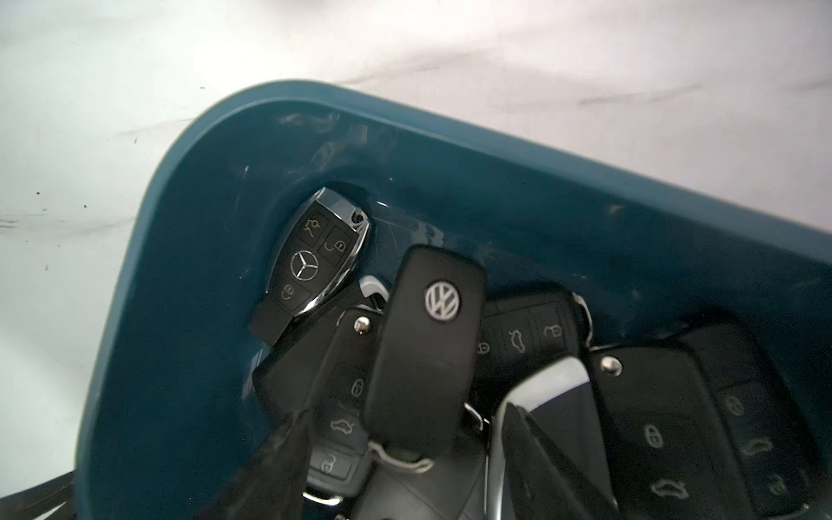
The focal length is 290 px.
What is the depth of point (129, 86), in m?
0.171
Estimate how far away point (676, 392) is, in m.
0.095
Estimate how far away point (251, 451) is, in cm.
14.0
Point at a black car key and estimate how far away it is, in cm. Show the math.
Position in the image: (322, 246)
Endpoints: (281, 334), (344, 197)
Size in pixels = √((344 - 281)² + (334 - 197)²) = 151 px
True size ≈ 6.4 cm
Distance from the camera = focal length · true size / size in pixels = 290 · 6.4 / 151 = 12.3 cm
